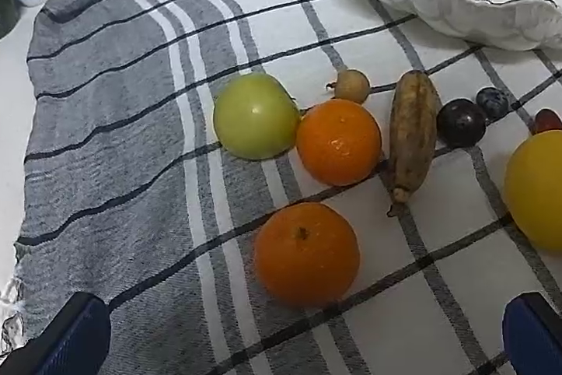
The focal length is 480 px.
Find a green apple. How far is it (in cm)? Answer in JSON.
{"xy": [255, 117], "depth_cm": 24.9}
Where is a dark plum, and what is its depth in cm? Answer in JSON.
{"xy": [461, 121], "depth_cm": 26.3}
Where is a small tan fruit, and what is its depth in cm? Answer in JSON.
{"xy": [350, 85], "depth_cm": 28.8}
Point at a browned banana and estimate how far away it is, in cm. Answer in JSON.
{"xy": [412, 141], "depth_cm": 24.3}
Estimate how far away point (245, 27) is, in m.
0.36
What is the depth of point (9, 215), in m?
0.26
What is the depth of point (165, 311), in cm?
22.0
